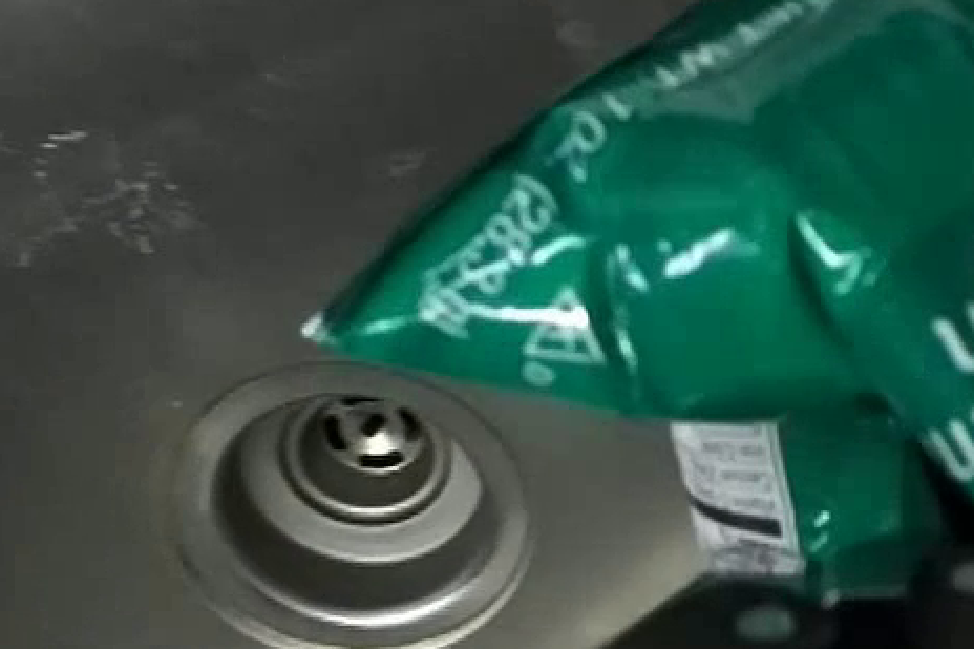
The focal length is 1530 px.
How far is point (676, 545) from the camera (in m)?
0.49
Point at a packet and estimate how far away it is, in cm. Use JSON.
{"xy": [794, 246], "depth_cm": 12.5}
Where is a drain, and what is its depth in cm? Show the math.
Position in the image: (345, 482)
Opposite edges: (177, 512), (523, 512)
Size in the image = 523 - 177 = 346 px
Actual size ≈ 11.0 cm
Depth = focal length × actual size / size in the image = 1530 × 11.0 / 346 = 48.6 cm
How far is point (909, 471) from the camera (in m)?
0.14
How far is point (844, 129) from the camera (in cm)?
12.7
